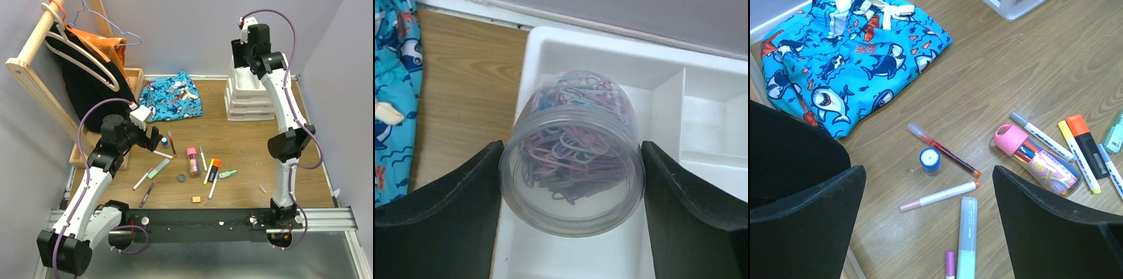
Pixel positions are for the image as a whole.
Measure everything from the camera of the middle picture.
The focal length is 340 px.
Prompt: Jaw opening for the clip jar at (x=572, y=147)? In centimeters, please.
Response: 5.5 centimeters.

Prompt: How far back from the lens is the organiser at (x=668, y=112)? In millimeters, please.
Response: 231 millimeters.

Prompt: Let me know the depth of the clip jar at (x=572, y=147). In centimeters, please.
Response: 13.6 centimeters.

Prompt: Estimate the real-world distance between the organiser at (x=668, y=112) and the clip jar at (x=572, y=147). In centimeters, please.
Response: 11.3 centimeters.

